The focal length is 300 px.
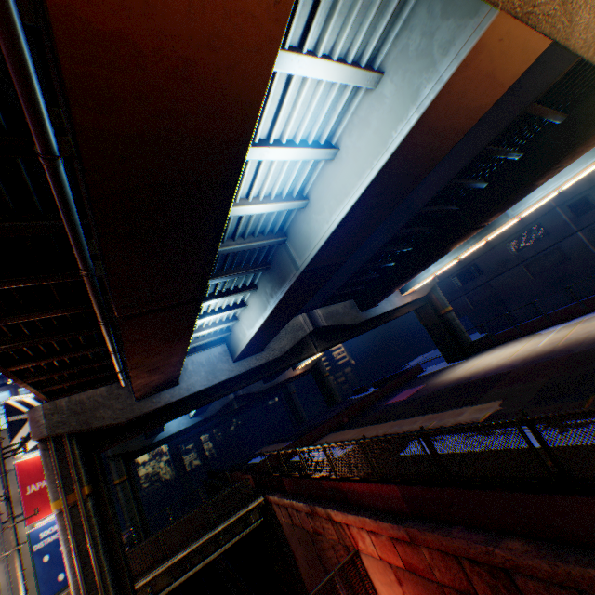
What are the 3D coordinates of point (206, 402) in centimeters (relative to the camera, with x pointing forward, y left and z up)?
(1794, 547, -631)

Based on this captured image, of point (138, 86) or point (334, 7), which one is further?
point (334, 7)

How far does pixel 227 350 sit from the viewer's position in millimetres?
18406

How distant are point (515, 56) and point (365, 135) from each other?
9.11ft

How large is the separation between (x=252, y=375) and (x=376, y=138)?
54.4ft

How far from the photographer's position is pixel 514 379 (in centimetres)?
1491

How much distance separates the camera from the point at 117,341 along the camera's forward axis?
1143cm

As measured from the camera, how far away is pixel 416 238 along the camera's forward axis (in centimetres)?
1853

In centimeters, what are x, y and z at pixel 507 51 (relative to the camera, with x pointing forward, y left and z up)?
(507, -357, 419)

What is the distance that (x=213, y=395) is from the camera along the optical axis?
719 inches

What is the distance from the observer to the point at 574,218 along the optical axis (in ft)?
93.3

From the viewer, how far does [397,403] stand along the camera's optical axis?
78.3ft

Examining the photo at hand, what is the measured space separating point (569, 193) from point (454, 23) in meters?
34.4

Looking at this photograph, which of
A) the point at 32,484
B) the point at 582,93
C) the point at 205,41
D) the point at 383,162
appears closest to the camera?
the point at 205,41

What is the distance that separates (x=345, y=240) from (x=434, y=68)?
4729 millimetres

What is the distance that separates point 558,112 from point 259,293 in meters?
14.2

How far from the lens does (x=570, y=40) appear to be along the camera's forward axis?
4.20 metres

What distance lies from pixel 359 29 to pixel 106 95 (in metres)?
4.61

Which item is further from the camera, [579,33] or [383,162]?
[383,162]

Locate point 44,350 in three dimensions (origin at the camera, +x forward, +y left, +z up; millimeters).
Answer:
(10383, 8842, -1833)

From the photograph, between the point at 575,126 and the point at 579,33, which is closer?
the point at 579,33

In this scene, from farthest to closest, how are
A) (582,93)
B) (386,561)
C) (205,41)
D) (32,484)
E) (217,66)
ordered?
(32,484)
(582,93)
(386,561)
(217,66)
(205,41)

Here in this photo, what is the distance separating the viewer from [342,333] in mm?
24312
